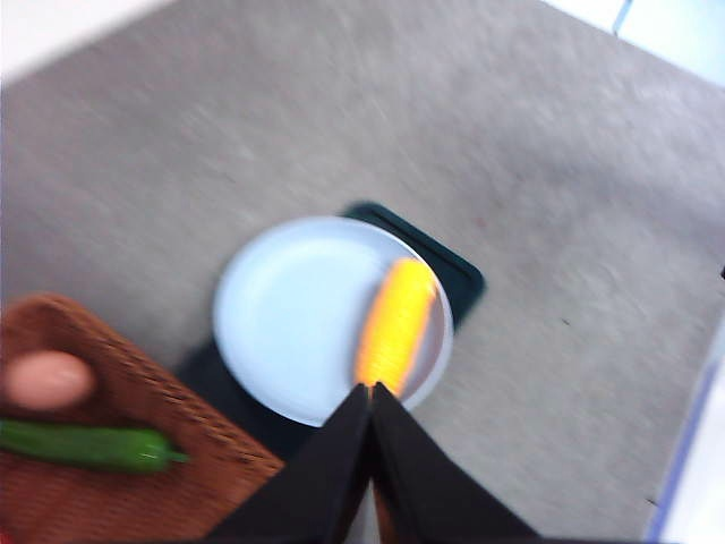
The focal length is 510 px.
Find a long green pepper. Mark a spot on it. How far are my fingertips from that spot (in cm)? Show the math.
Where the fingertips would meet: pixel (375, 396), depth ≈ 12.3 cm
Long green pepper: pixel (90, 445), depth ≈ 35.8 cm
Forward = object depth - fingertip depth = 35.8 - 12.3 = 23.5 cm
Right of the fingertips ≈ -19.5 cm
Down from the fingertips ≈ 9.0 cm
Total distance = √(forward² + right² + down²) = √(23.5² + (-19.5)² + 9.0²) = 31.8 cm
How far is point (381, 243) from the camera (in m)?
0.510
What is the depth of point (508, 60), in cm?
74.1
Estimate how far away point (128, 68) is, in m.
0.647
